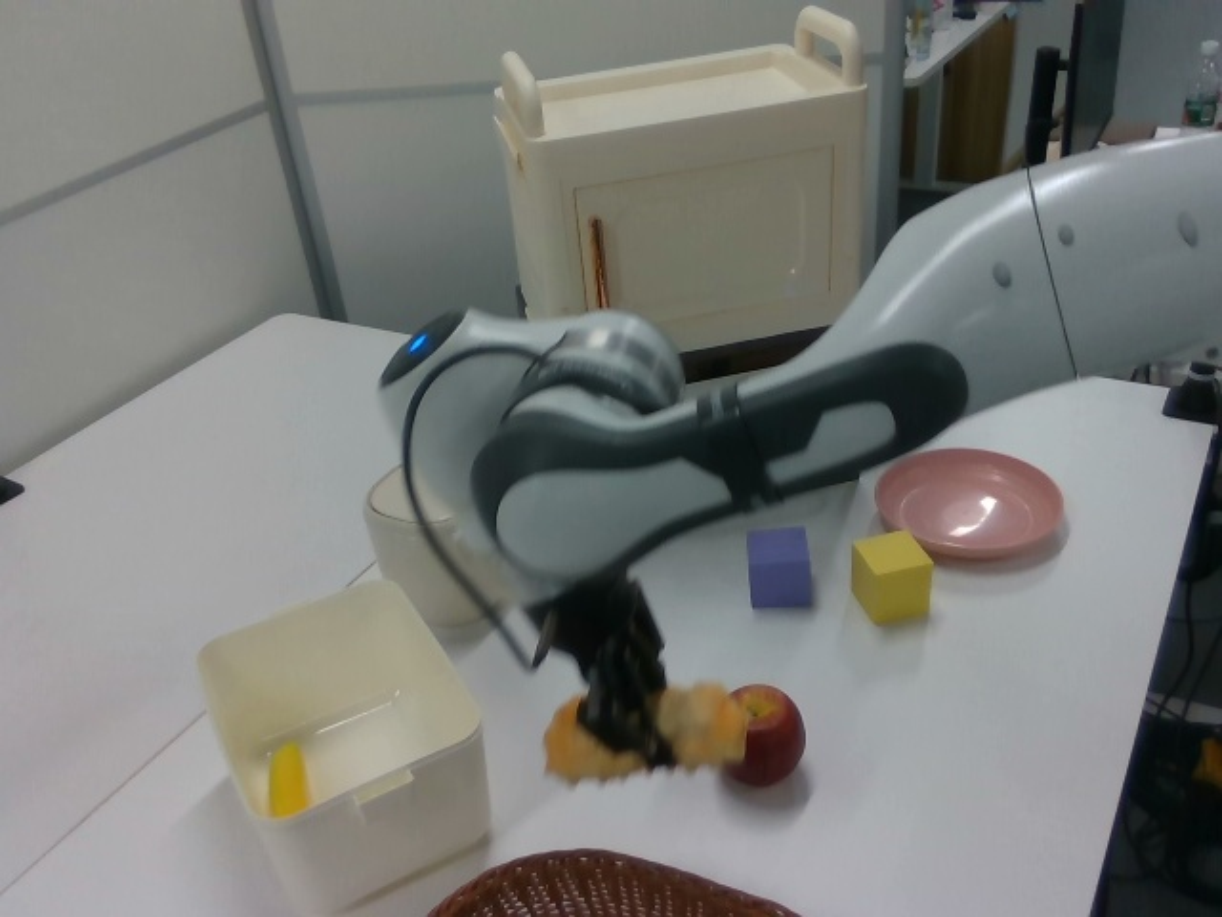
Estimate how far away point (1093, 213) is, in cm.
54.3
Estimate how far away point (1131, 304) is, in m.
0.544
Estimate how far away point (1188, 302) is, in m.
0.540
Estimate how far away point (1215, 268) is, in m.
0.531
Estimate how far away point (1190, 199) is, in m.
0.530
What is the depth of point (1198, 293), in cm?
53.7
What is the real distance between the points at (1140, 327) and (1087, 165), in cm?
8.3
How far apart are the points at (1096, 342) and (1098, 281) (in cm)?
3.2
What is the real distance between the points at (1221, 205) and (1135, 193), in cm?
3.6
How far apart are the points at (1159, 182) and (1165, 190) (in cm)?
0.5
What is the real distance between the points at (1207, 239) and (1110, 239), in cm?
4.1
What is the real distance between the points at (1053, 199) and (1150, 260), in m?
0.053
